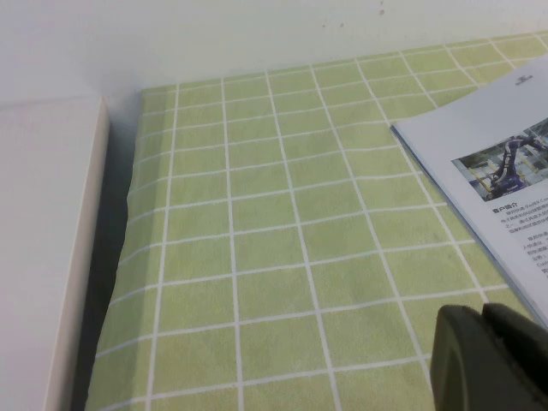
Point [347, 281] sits 0.327 m from the camera.
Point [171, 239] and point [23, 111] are 0.305 m apart.
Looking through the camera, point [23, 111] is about 0.569 m away.
